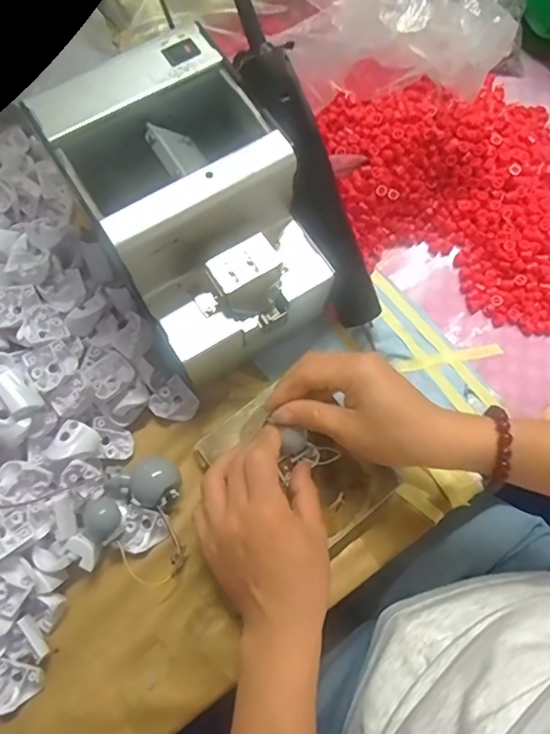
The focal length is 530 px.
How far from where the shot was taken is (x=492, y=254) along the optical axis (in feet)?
1.473

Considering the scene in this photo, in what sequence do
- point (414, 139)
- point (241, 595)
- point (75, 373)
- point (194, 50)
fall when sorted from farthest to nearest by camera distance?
point (414, 139) > point (75, 373) > point (194, 50) > point (241, 595)

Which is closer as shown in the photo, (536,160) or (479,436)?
(479,436)

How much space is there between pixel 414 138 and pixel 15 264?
0.347 m

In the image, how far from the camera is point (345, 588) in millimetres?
369

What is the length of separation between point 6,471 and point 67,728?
0.174 meters

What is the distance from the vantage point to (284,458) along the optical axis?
359 mm

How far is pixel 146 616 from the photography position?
0.363m

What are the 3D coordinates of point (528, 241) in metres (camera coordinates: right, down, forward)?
(0.213, -0.105, 0.441)

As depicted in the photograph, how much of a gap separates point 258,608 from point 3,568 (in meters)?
0.170

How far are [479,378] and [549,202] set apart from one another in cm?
17.1

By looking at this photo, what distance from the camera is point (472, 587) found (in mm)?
387

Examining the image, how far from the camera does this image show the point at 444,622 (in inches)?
14.29

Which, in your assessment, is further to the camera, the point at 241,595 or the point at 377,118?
the point at 377,118

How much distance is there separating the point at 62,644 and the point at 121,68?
1.268ft

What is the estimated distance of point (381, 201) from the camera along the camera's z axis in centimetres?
45.9

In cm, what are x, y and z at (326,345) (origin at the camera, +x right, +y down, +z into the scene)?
(4.3, -1.8, 44.4)

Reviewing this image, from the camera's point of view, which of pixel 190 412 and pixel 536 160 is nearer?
pixel 190 412

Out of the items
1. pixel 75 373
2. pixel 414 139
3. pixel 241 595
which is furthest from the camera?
pixel 414 139

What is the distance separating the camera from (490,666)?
0.279m

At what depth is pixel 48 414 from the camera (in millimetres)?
375

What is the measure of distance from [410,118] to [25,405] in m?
0.398

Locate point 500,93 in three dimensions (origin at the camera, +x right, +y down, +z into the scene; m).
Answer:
(0.222, -0.269, 0.519)
